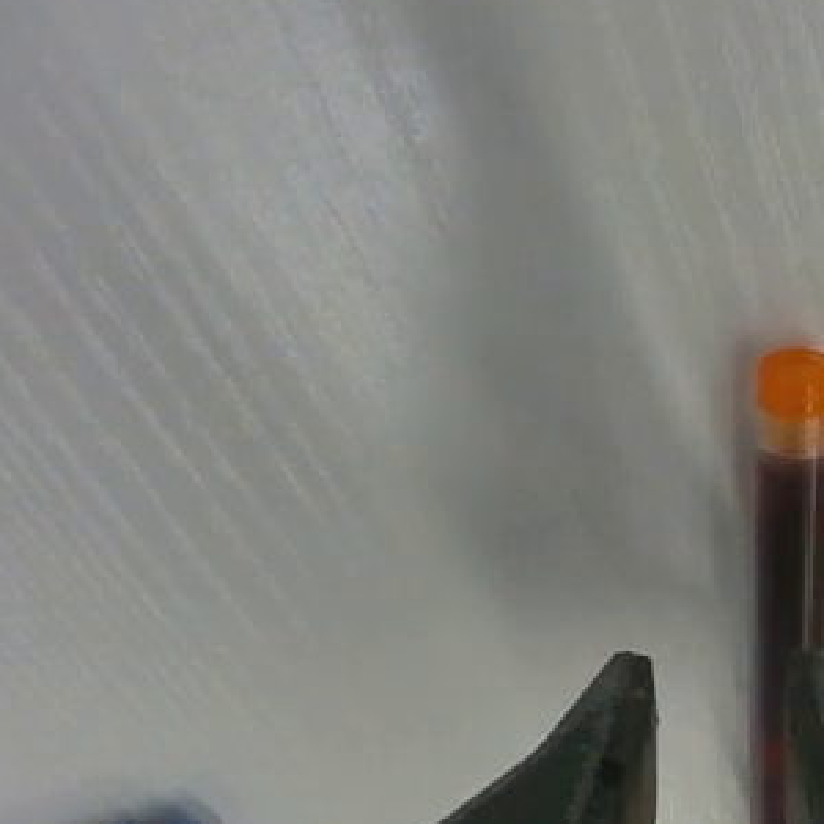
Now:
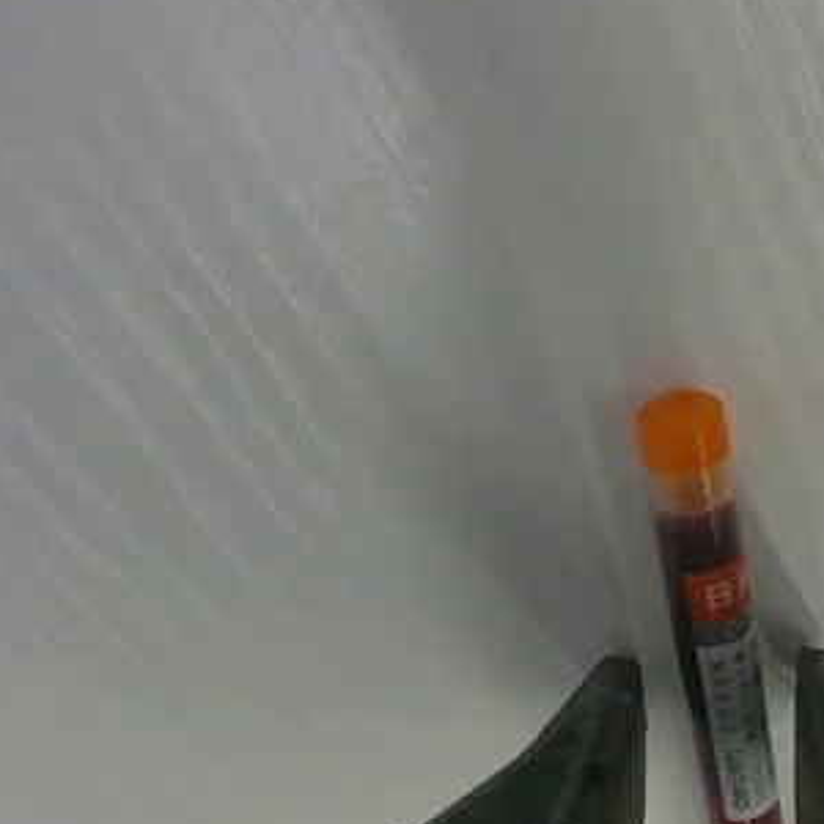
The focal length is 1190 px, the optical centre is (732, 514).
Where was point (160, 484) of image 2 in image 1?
[515, 386]
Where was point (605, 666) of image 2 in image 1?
on the gripper
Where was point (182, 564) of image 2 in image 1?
[511, 466]
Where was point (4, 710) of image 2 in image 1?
[295, 600]
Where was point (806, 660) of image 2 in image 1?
on the gripper
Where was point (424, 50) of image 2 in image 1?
out of view
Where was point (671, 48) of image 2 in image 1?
out of view
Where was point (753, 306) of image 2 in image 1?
out of view
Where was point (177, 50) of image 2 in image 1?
out of view
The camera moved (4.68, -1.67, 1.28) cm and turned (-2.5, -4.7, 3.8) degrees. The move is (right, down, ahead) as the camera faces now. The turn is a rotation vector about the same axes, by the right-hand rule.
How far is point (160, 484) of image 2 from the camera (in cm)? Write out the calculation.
Match in image 1: (515, 386)
Lens distortion: small
Corrected for the turn = (515, 386) rotated by (2.5, 4.7, -3.8) degrees = (604, 346)
Parallax in x = 604 − 160 = 444 px
Pixels from centre = 604 − 732 = -128 px
Depth = (focal length × move right − pixels from centre × move ahead) ÷ parallax = (1190 × 4.68 − (-128) × 1.28) ÷ 444 = (5569.2 − (-163.84)) ÷ 444 = 5733.04 ÷ 444 = 12.9 cm
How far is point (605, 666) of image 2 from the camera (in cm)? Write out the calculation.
Match in image 1: it moves with the camera, so can't triangulate
Estimated depth ≈ 13.2 cm
